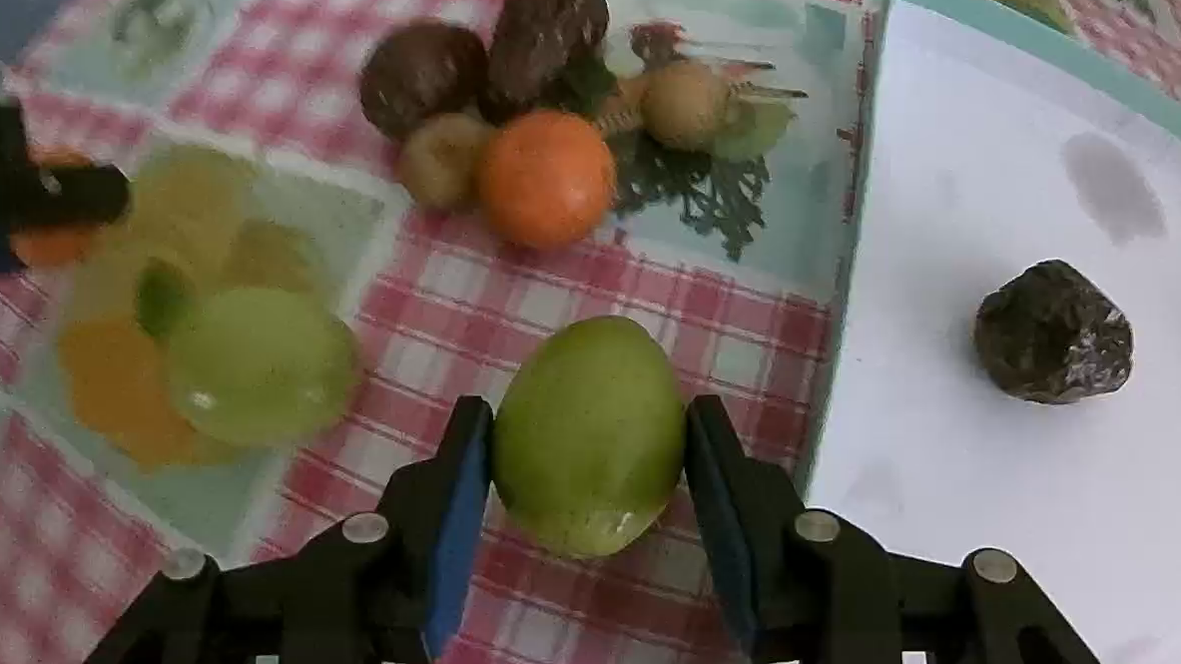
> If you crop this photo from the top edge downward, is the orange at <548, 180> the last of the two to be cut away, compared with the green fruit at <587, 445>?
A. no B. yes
A.
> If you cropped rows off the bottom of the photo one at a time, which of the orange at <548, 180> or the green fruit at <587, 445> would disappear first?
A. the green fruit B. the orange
A.
